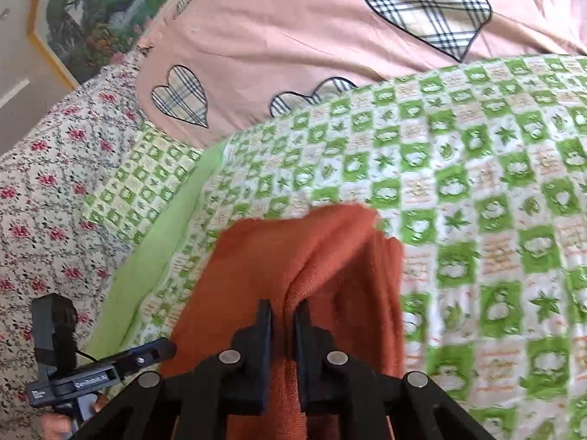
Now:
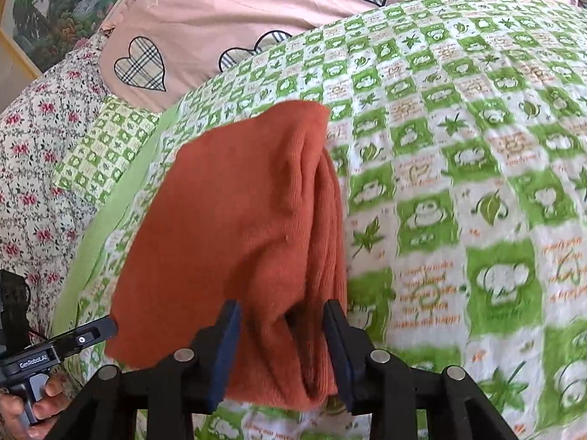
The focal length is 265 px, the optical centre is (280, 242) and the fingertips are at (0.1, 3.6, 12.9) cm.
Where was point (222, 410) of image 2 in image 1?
out of view
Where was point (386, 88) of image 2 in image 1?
[476, 205]
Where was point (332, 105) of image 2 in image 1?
[412, 216]
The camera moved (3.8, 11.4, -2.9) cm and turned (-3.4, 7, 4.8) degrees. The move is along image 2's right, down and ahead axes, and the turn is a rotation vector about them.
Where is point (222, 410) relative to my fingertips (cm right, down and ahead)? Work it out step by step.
Match in image 1: out of view, so can't triangulate
Depth ≈ 15.0 cm
Right of the camera ≈ -3.9 cm
Down from the camera ≈ 11.4 cm
Offset = (right, down, depth) − fingertips = (-3.9, 11.4, 15.0) − (0.1, 3.6, 12.9) = (-4.0, 7.8, 2.1) cm
Would the fingertips close on that exact spot? no
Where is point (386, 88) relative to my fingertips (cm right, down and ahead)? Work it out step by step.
Match in image 1: (476, 205)
Lens distortion: too large to triangulate
Depth ≈ 24.4 cm
Right of the camera ≈ 11.8 cm
Down from the camera ≈ -17.3 cm
Offset = (right, down, depth) − fingertips = (11.8, -17.3, 24.4) − (0.1, 3.6, 12.9) = (11.7, -20.9, 11.5) cm
Would the fingertips close on that exact spot? no
